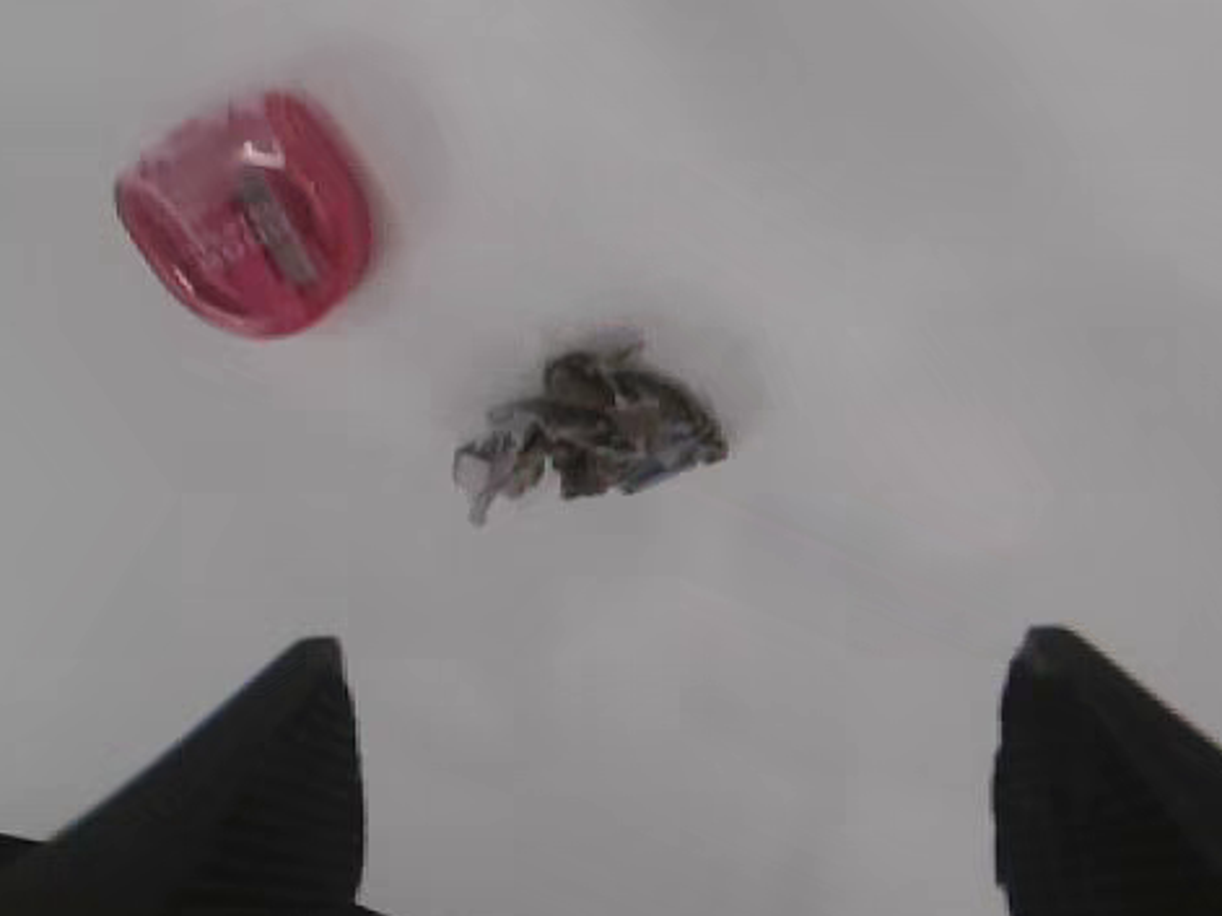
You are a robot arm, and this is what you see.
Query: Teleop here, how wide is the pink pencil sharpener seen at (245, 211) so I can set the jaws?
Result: That'd be about 3.8 cm.
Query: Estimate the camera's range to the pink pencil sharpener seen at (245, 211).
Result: Roughly 21.9 cm.
